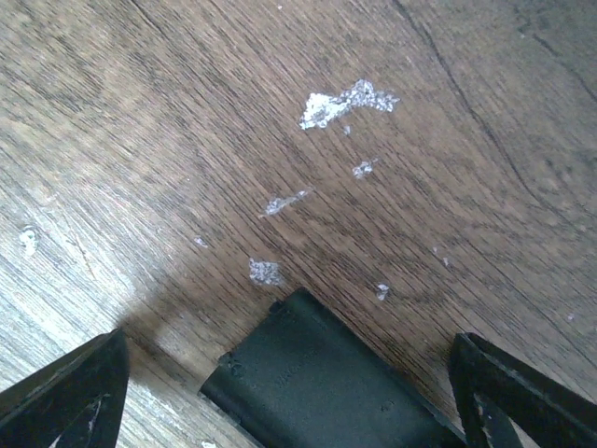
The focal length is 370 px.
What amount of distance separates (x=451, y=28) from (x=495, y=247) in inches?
2.16

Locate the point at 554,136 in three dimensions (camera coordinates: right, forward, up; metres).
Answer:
(0.063, 0.088, 0.021)

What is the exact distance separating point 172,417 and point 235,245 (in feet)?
0.176

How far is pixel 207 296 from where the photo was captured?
3.82 inches

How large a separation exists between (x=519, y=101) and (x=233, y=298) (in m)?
0.087

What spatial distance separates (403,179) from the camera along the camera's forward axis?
91 mm

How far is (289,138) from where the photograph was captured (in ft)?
0.296

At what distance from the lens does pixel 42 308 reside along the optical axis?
0.324ft

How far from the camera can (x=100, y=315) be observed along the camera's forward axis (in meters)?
0.099

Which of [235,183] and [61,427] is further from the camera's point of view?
[235,183]

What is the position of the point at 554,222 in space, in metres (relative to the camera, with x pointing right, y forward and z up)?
(0.065, 0.091, 0.000)

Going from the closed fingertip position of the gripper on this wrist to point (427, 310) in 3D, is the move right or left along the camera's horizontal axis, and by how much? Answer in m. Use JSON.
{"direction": "right", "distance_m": 0.033}

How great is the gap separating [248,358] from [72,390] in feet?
0.130

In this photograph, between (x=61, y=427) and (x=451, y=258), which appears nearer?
(x=61, y=427)

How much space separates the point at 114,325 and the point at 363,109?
0.087 metres

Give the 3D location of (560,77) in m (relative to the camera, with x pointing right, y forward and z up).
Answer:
(0.063, 0.086, 0.035)

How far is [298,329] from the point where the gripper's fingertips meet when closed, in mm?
7

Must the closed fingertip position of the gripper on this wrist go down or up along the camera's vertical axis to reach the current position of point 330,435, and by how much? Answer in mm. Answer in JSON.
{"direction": "down", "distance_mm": 22}

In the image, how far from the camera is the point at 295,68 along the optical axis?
88 mm

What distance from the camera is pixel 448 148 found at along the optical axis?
0.294ft

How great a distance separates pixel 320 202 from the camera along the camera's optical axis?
92 millimetres

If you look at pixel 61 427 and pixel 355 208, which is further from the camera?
pixel 355 208

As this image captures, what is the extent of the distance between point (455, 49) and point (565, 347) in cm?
8.3

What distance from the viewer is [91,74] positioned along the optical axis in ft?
0.293

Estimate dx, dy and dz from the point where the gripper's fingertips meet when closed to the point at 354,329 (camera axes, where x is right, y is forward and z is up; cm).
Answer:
(1.4, 0.2, 0.6)
